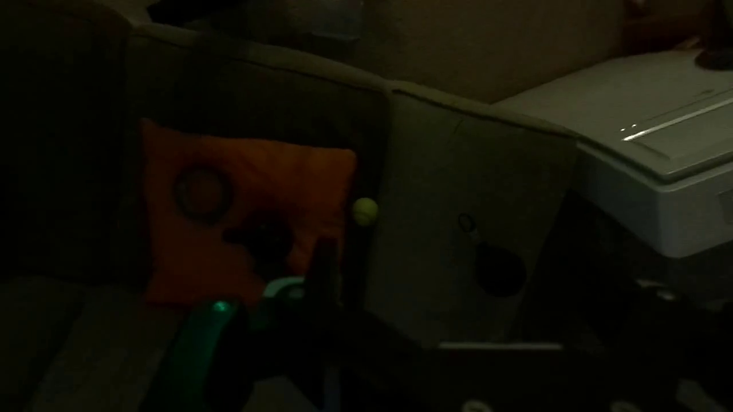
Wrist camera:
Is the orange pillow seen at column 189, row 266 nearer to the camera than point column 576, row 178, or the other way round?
Point column 576, row 178
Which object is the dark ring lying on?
The orange pillow
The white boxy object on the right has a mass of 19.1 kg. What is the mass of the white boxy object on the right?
19.1 kg
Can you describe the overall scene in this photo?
This is a very dim view of a couch with an orange pillow and a few small items resting against it, including a yellowish ball and dark objects. A white boxy object stands to the right, and dark shapes with a bit of green fill the bottom of the view.
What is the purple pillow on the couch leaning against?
The pillow is orange, not purple, and it is against the back of the couch.
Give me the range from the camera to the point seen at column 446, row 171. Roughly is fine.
75 centimetres
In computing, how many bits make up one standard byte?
Eight bits
